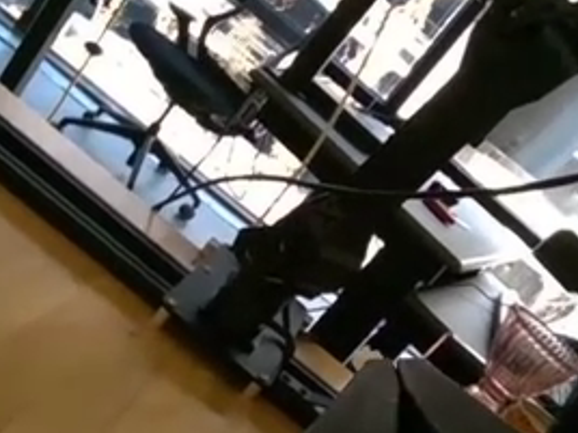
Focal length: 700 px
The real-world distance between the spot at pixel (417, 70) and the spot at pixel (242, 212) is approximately 107.7 cm.
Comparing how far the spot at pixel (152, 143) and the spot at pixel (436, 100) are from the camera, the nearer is the spot at pixel (436, 100).
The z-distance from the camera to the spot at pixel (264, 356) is 65.2 cm.
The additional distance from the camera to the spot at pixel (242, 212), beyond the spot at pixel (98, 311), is 266.2 cm.
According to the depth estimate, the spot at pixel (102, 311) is 59.4 cm from the camera.
